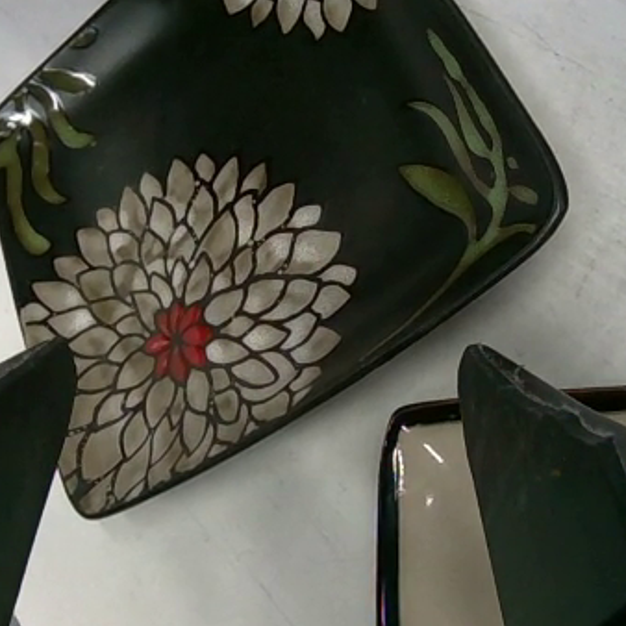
The forward offset of the plate @ x=276, y=160 from the gripper's fingertips along the tool axis is one hundred sixteen millimetres.
